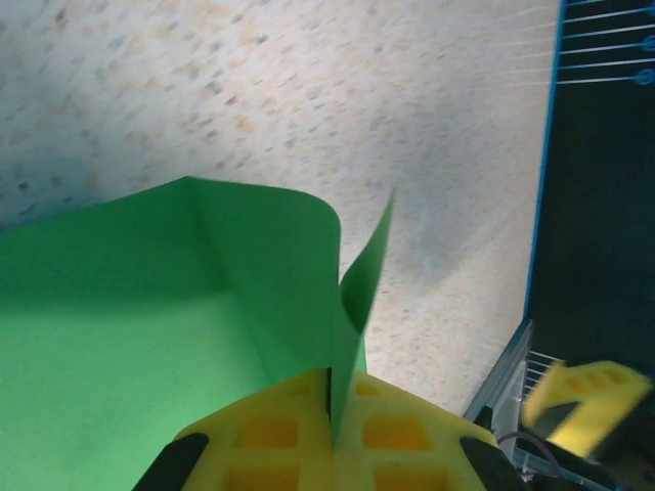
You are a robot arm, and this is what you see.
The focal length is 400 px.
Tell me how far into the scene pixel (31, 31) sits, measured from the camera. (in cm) 9.2
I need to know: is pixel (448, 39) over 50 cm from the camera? No.
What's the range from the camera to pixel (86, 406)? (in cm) 11.5
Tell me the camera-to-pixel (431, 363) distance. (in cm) 33.3
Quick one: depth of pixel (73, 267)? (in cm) 10.6
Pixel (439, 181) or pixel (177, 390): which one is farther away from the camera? pixel (439, 181)
